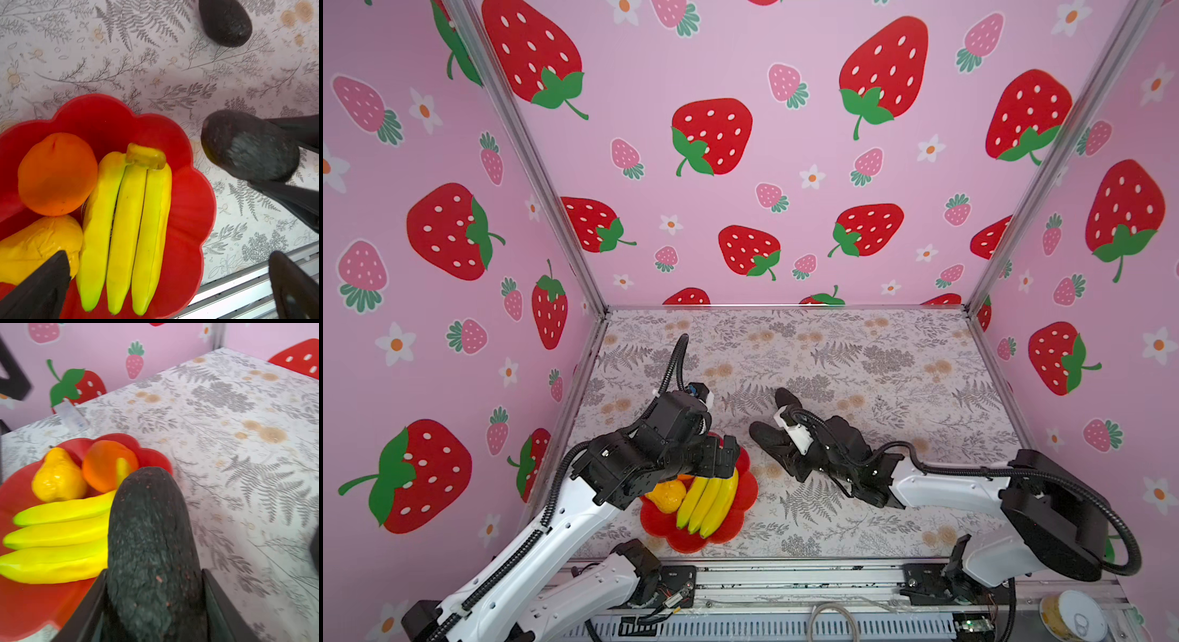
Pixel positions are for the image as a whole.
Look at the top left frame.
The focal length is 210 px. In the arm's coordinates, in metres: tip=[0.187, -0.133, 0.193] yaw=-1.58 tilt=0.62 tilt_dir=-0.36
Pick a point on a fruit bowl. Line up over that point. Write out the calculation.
Fruit bowl: pixel (190, 200)
Going straight down, the gripper lands at: (140, 205)
Gap right in the picture ≈ 0.062 m
Gap up in the picture ≈ 0.003 m
Picture right, in the arm's axes = (cos(yaw), sin(yaw)) = (cos(-1.58), sin(-1.58)) = (-0.009, -1.000)
Picture up, in the arm's axes = (-sin(yaw), cos(yaw)) = (1.000, -0.009)
Move = gap right * picture right + gap up * picture up = 0.062 * (-0.009, -1.000) + 0.003 * (1.000, -0.009) = (0.002, -0.062) m
Goal = tip + move = (0.187, -0.133) + (0.002, -0.062) = (0.189, -0.195) m
Distance to move = sqrt(0.002^2 + (-0.062)^2) = 0.062 m
Lined up to begin with (within 0.02 m)? 0.062 >= 0.02, so no
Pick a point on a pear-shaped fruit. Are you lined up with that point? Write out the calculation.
Pear-shaped fruit: pixel (28, 250)
Going straight down, the gripper lands at: (140, 205)
Gap right in the picture ≈ -0.101 m
Gap up in the picture ≈ -0.029 m
Picture right, in the arm's axes = (cos(yaw), sin(yaw)) = (cos(-1.58), sin(-1.58)) = (-0.009, -1.000)
Picture up, in the arm's axes = (-sin(yaw), cos(yaw)) = (1.000, -0.009)
Move = gap right * picture right + gap up * picture up = -0.101 * (-0.009, -1.000) + (-0.029) * (1.000, -0.009) = (-0.028, 0.101) m
Goal = tip + move = (0.187, -0.133) + (-0.028, 0.101) = (0.159, -0.032) m
Distance to move = sqrt((-0.028)^2 + 0.101^2) = 0.105 m
Lined up (within 0.02 m)? 0.105 >= 0.02, so no
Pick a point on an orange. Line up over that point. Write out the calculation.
Orange: pixel (57, 175)
Going straight down, the gripper lands at: (140, 205)
Gap right in the picture ≈ -0.080 m
Gap up in the picture ≈ 0.034 m
Picture right, in the arm's axes = (cos(yaw), sin(yaw)) = (cos(-1.58), sin(-1.58)) = (-0.009, -1.000)
Picture up, in the arm's axes = (-sin(yaw), cos(yaw)) = (1.000, -0.009)
Move = gap right * picture right + gap up * picture up = -0.080 * (-0.009, -1.000) + 0.034 * (1.000, -0.009) = (0.035, 0.080) m
Goal = tip + move = (0.187, -0.133) + (0.035, 0.080) = (0.222, -0.053) m
Distance to move = sqrt(0.035^2 + 0.080^2) = 0.087 m
Lined up to begin with (within 0.02 m)? 0.087 >= 0.02, so no
